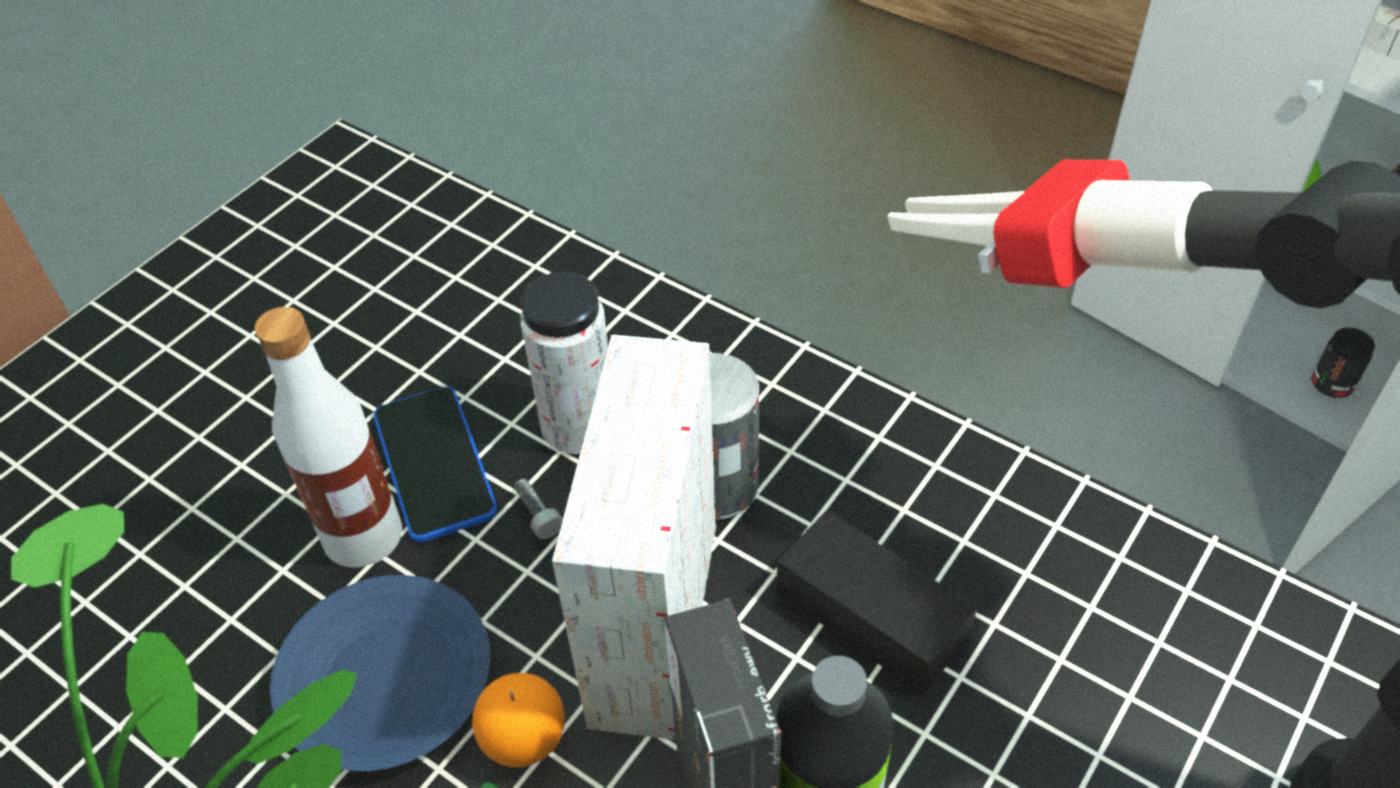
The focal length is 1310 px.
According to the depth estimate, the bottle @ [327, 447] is 87.0 centimeters from the camera.
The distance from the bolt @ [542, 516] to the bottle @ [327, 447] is 17.5 centimeters.
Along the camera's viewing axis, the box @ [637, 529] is 73.8 centimeters out.
